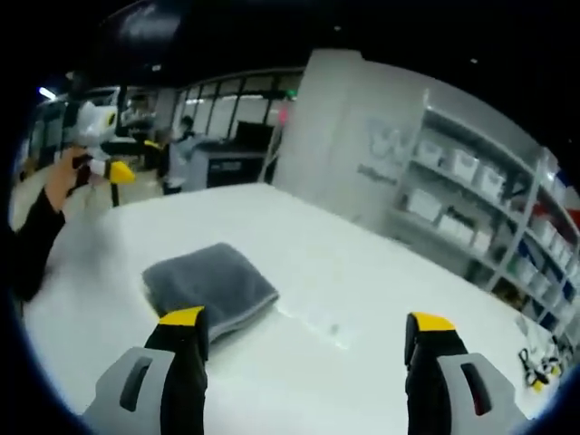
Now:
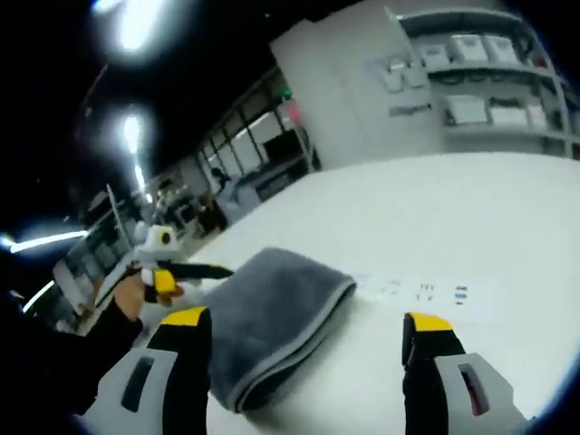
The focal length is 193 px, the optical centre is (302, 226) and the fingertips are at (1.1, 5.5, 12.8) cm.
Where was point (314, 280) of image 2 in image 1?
[256, 282]
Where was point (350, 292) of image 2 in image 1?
[274, 300]
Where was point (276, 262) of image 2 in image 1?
[235, 258]
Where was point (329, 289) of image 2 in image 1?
[264, 293]
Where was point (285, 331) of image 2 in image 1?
[233, 306]
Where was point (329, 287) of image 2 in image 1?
[265, 292]
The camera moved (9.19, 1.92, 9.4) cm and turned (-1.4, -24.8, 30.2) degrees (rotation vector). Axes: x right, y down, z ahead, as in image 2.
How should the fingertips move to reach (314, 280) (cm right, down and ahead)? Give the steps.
Match in image 1: (256, 282)
Lens distortion: small
Without the rotation = (256, 282) rotated by (1.4, 24.8, -30.2) degrees = (371, 272)
Disparity in x = 371 - 314 = 57 px
Pixels from centre = 371 - 302 = 69 px
Depth = (focal length * move right - pixels from centre * move ahead) / disparity = (193 * 9.19 - 69 * 9.4) / 57 = (1773.67 - 648.6) / 57 = 1125.07 / 57 = 19.7 cm
Right of the camera ≈ 1.2 cm
Down from the camera ≈ 5.7 cm
From the fingertips = (right, down, depth) - fingertips = (1.2, 5.7, 19.7) - (1.1, 5.5, 12.8) = (0.1, 0.2, 6.9) cm
If I closed now, would that point be between the fingertips? no
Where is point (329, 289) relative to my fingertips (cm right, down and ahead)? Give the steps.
Match in image 1: (264, 293)
Lens distortion: small
Without the rotation = (264, 293) rotated by (1.4, 24.8, -30.2) degrees = (385, 279)
Disparity in x = 385 - 329 = 56 px
Pixels from centre = 385 - 302 = 83 px
Depth = (focal length * move right - pixels from centre * move ahead) / disparity = (193 * 9.19 - 83 * 9.4) / 56 = (1773.67 - 780.2) / 56 = 993.47 / 56 = 17.7 cm
Right of the camera ≈ 2.6 cm
Down from the camera ≈ 6.1 cm
From the fingertips = (right, down, depth) - fingertips = (2.6, 6.1, 17.7) - (1.1, 5.5, 12.8) = (1.5, 0.6, 4.9) cm
If I closed now, would that point be between the fingertips? no
